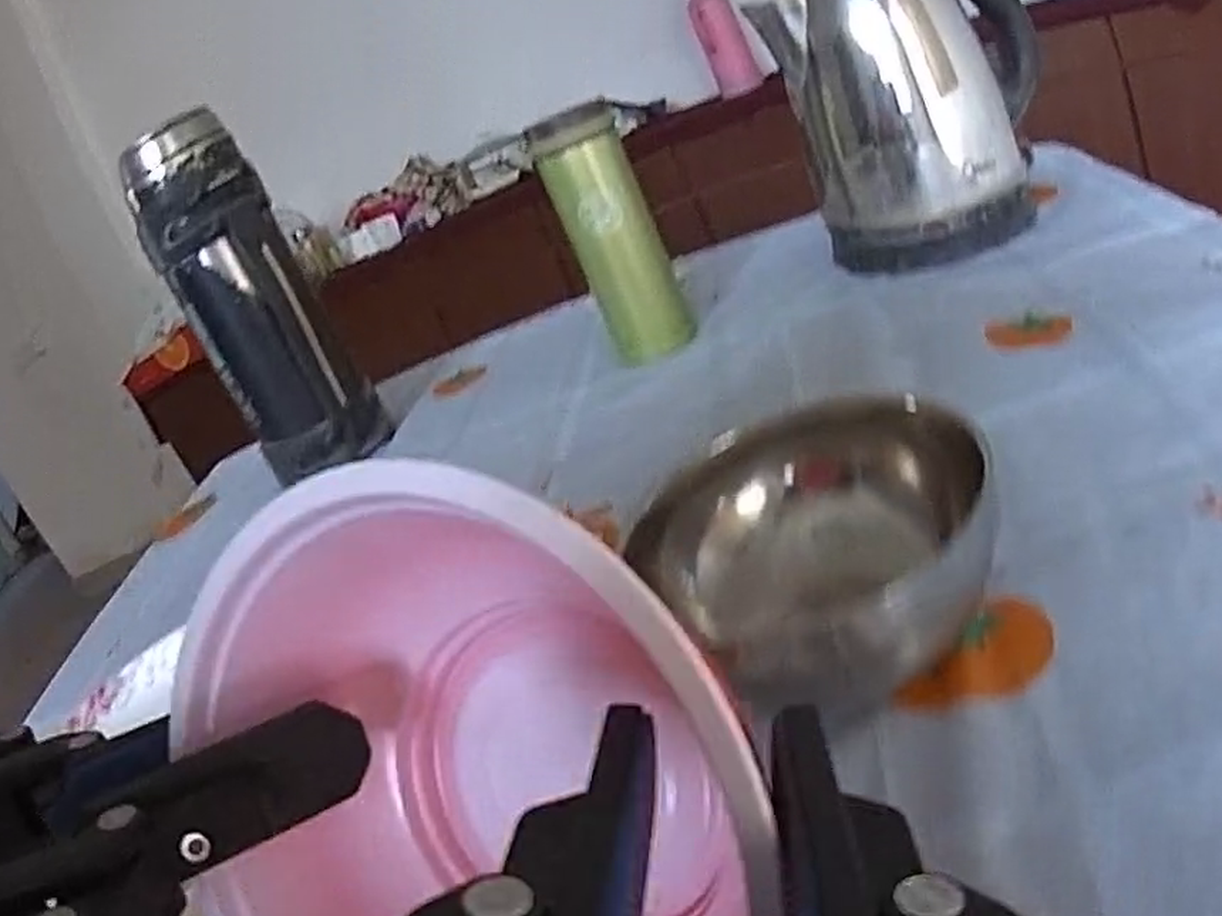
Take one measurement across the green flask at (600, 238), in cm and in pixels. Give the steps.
Real size ≈ 6.0 cm
Edges: (572, 251), (653, 217)
Size in pixels = √((653 - 572)² + (251 - 217)²) = 88 px
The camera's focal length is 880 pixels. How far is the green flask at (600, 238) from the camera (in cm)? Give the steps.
Depth = focal length · real size / size in pixels = 880 · 6.0 / 88 = 60.0 cm
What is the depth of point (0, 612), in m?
4.195
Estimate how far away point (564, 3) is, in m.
2.240
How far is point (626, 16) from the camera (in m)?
2.258
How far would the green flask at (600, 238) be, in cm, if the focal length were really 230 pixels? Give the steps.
Depth = focal length · real size / size in pixels = 230 · 6.0 / 88 = 15.7 cm
